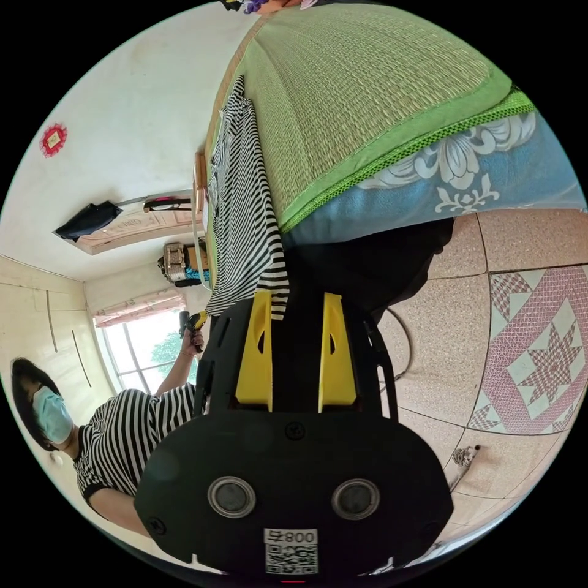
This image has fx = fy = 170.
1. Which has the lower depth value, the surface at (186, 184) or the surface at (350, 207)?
surface at (350, 207)
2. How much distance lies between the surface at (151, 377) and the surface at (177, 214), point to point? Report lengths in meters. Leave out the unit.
3.49
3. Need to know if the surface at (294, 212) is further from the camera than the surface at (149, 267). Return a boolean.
False
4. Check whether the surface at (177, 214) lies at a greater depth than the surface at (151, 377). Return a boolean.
False
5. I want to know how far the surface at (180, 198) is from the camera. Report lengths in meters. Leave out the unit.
1.35
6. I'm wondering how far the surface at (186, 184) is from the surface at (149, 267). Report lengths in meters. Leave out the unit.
2.43
